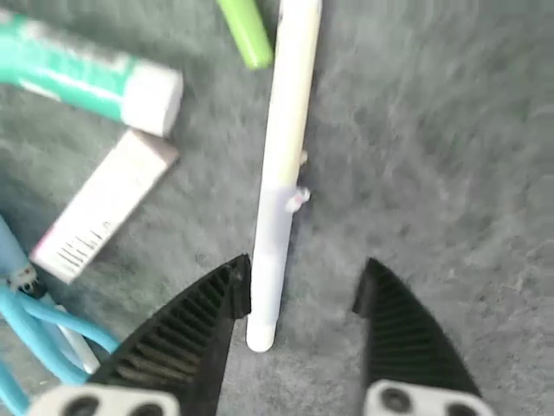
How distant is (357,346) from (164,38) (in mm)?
136

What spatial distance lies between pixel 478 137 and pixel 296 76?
2.62 inches

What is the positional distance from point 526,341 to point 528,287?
27mm

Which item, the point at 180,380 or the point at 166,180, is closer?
the point at 180,380

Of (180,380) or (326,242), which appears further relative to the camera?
(326,242)

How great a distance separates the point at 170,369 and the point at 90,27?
0.343ft

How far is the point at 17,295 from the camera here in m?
0.139

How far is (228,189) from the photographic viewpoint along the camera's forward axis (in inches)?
5.49

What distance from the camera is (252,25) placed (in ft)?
0.378

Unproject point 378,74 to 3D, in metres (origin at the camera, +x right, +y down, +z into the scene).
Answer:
(0.030, -0.043, 0.127)

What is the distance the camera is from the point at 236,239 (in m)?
0.146

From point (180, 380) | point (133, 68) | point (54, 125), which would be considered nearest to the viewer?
point (180, 380)

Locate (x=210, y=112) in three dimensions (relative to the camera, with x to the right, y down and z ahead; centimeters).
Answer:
(-2.5, -3.2, 13.0)

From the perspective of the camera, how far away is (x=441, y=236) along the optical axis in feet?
0.480

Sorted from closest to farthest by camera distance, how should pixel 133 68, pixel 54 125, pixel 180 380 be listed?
1. pixel 180 380
2. pixel 133 68
3. pixel 54 125

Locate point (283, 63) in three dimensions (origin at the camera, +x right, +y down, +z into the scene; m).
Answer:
(-0.001, -0.043, 0.118)

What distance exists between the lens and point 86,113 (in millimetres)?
130

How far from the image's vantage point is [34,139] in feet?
0.435

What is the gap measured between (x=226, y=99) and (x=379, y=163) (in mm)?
57

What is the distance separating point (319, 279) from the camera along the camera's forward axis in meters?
0.152

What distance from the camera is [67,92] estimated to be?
110 millimetres

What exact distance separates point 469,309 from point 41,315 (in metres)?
0.163
